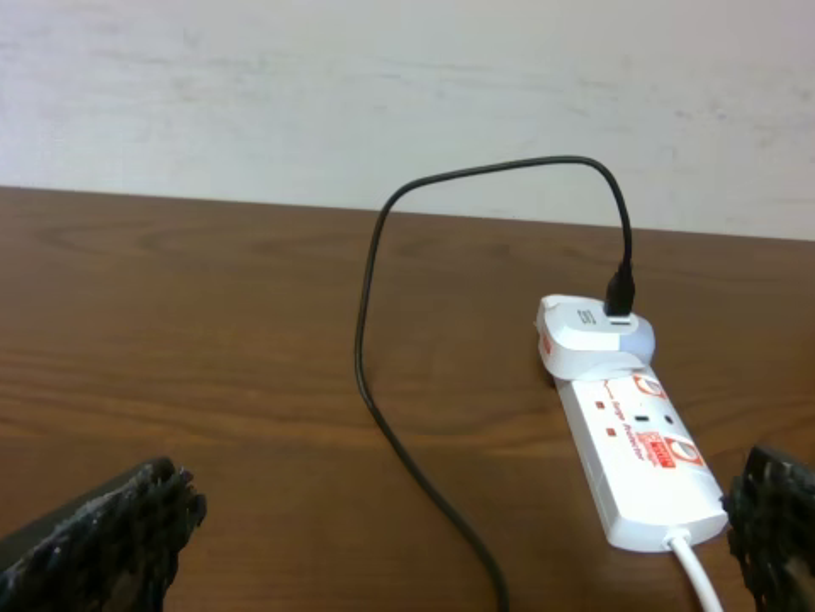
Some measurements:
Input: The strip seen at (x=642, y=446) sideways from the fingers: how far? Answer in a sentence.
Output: The sideways correction needed to align the end effector with the strip seen at (x=642, y=446) is 10.3 cm to the right.
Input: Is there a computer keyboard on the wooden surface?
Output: No, there isn't one.
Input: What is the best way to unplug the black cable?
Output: Grip the black plug itself and pull it straight out while steadying the white adapter, rather than tugging on the cord.
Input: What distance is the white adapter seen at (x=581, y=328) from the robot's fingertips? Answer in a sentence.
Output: The distance from the fingertips to the white adapter seen at (x=581, y=328) is 26.5 cm.
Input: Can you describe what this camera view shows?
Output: A white power strip with red markings lies on a brown wood-grain surface, with a white USB adapter plugged into its far end. A black cable rises from the adapter, loops to the left and runs down toward the bottom of the view. Dark gripper fingers show at the lower corners, and a pale wall or panel is in the background.
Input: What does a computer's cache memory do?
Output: It keeps frequently used data close to the processor so it can be reached faster than from main memory.
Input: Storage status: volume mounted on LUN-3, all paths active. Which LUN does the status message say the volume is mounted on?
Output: LUN-3
